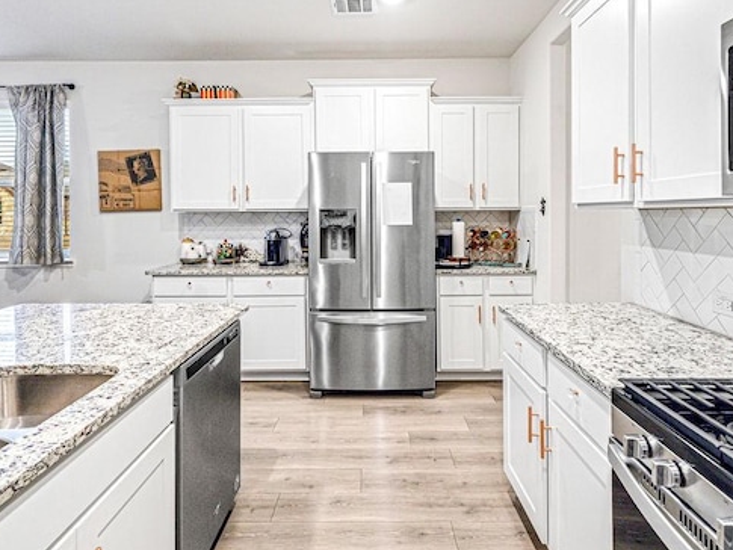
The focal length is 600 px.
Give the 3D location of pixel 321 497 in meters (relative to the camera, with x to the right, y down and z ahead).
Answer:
(-0.21, 1.04, 2.82)

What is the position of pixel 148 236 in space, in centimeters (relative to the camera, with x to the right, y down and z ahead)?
(-191, -34, 533)

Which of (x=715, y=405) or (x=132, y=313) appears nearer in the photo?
(x=715, y=405)

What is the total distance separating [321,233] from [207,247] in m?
1.32

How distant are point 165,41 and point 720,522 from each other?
4837 millimetres

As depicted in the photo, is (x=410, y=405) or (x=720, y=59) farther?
(x=410, y=405)

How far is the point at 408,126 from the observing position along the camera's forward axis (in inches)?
188

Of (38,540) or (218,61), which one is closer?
(38,540)

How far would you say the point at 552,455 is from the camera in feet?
6.73

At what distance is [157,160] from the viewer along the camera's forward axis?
5.28 m

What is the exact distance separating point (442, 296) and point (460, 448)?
146cm

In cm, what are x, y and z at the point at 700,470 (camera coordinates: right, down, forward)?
(60, 35, 107)

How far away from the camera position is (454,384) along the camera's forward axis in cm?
478

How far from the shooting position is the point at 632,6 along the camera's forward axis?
2028 millimetres

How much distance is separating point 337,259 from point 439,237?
1.07 m

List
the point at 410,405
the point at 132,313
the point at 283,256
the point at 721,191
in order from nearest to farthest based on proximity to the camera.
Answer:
the point at 721,191 < the point at 132,313 < the point at 410,405 < the point at 283,256

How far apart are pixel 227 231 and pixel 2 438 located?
410cm

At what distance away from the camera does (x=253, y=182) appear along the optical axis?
493 cm

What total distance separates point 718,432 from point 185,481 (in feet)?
4.95

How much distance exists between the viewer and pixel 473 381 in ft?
15.8

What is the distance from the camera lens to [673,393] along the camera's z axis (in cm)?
135

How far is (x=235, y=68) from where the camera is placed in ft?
17.1

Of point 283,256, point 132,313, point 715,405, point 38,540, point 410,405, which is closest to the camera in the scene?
point 38,540
